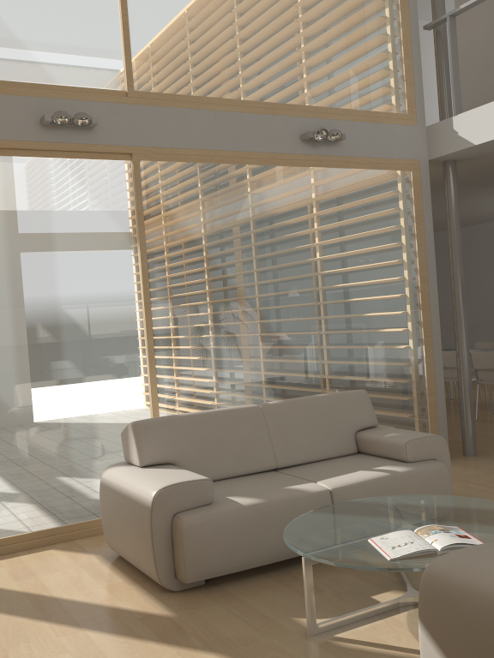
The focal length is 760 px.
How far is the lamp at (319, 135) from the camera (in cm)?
614.4
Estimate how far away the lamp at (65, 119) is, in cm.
511.9
